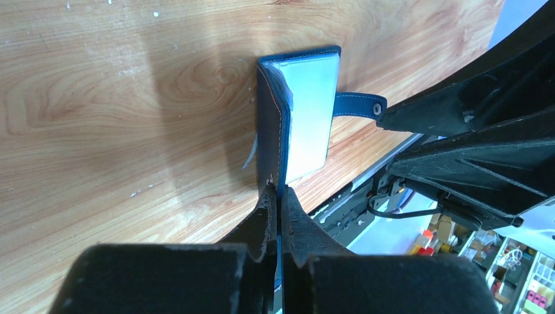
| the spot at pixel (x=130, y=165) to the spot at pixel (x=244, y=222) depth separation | 5.0 cm |
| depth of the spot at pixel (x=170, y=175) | 16.4 cm |
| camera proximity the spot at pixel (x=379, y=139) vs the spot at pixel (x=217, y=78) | the spot at pixel (x=217, y=78) |
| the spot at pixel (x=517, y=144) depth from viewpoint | 13.2 cm |
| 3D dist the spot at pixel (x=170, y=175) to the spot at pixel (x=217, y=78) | 6.2 cm |
